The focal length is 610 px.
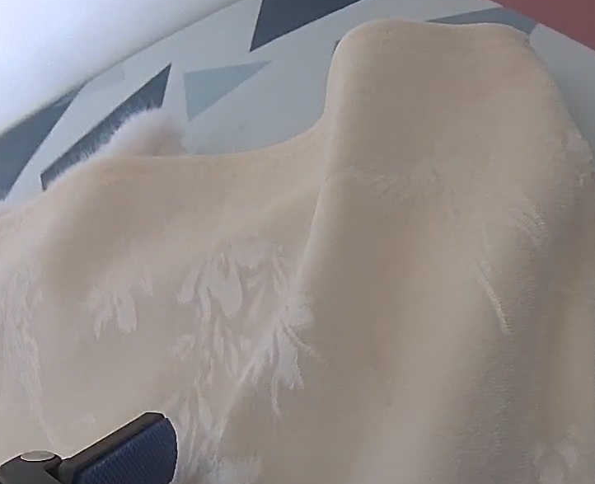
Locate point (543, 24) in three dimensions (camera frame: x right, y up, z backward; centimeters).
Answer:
(10.5, 9.7, -24.4)

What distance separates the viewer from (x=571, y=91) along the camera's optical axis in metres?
0.214

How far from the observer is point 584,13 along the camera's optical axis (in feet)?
0.776

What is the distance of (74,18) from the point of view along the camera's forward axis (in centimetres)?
41.7

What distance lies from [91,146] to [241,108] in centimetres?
11.9

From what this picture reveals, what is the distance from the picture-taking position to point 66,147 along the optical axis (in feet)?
1.294

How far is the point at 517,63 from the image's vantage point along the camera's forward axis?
165 mm

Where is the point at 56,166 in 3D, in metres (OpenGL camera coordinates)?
(-0.160, 0.050, -0.384)

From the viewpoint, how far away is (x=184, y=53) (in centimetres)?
38.8

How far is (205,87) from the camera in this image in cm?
34.4

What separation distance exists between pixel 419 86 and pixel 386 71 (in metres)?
0.012

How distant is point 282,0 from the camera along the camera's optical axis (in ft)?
1.212

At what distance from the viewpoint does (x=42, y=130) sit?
0.435 m

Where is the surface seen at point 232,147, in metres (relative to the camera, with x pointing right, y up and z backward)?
(-0.031, 0.045, -0.294)

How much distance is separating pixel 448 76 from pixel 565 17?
11.7cm
